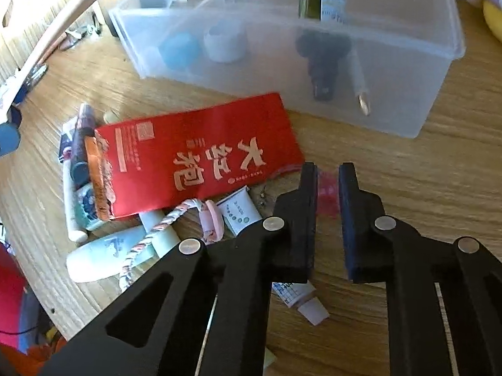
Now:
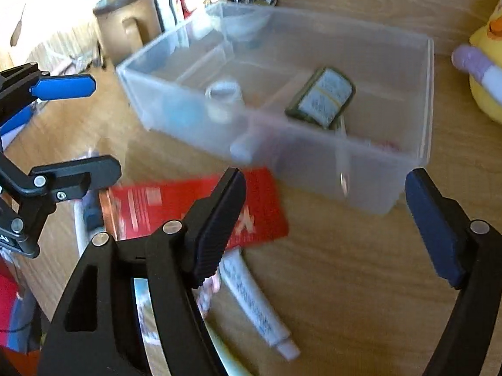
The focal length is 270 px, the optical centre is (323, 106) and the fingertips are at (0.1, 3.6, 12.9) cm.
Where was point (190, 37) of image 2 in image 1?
out of view
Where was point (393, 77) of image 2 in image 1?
[405, 7]
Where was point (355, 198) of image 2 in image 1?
[379, 118]
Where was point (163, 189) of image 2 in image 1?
[155, 122]
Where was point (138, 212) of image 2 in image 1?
[126, 151]
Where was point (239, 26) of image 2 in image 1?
out of view
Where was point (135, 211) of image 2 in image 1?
[123, 149]
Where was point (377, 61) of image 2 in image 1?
out of view
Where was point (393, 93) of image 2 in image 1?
[406, 24]
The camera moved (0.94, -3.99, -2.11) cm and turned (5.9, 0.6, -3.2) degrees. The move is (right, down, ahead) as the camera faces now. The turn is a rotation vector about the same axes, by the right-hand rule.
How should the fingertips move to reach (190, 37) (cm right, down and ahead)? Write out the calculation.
Same point in image 1: out of view, so can't triangulate
Depth by eye ≈ 27.2 cm
Right of the camera ≈ -15.1 cm
Down from the camera ≈ -7.8 cm
Offset = (right, down, depth) - fingertips = (-15.1, -7.8, 27.2) - (0.1, 3.6, 12.9) = (-15.2, -11.4, 14.3) cm
Would the fingertips close on that exact spot? no
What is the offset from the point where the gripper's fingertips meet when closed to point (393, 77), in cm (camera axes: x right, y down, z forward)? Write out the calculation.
Same point in image 1: (405, 7)
Lens distortion: too large to triangulate
Depth by eye ≈ 28.5 cm
Right of the camera ≈ 7.6 cm
Down from the camera ≈ -3.2 cm
Offset = (right, down, depth) - fingertips = (7.6, -3.2, 28.5) - (0.1, 3.6, 12.9) = (7.5, -6.8, 15.6) cm
Would the fingertips close on that exact spot? no
